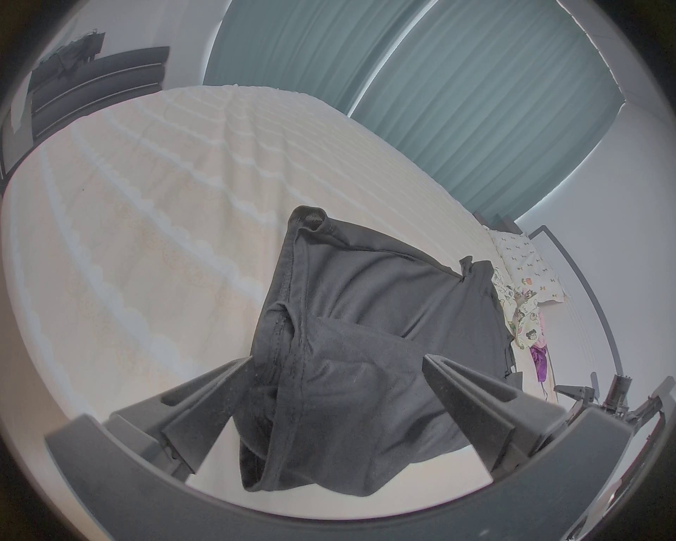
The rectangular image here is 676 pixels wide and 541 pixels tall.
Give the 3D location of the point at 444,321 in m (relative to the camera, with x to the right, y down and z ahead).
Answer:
(0.164, 0.077, 0.249)

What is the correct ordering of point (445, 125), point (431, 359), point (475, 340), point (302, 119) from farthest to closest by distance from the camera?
1. point (445, 125)
2. point (302, 119)
3. point (475, 340)
4. point (431, 359)

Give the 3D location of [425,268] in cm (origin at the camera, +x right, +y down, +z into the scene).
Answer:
(15.0, -0.3, 29.3)

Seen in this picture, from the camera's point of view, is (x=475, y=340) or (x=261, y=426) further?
(x=475, y=340)

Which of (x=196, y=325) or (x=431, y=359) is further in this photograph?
(x=196, y=325)

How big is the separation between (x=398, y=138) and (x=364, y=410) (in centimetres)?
167.1

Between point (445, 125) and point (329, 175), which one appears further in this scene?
point (445, 125)

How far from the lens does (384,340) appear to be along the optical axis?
17.2cm

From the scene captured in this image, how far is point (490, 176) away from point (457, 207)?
75.2 cm

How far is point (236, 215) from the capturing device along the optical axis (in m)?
0.173

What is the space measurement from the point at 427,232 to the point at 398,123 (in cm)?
129.9

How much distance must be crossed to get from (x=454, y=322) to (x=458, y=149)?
5.181 ft

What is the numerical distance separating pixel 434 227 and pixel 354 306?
1.378 feet

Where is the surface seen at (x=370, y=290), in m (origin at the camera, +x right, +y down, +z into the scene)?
(0.036, 0.022, 0.199)

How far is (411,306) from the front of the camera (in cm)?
22.6

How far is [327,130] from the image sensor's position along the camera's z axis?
20.07 inches

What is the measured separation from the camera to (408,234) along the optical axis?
13.55 inches

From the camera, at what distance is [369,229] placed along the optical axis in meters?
0.257

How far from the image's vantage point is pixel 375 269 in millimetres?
228

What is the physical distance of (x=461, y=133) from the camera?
3.387 ft

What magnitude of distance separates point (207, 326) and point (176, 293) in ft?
0.117

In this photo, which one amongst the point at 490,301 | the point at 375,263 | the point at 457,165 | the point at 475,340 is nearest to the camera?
the point at 375,263

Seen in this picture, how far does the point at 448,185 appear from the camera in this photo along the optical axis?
1.378 meters
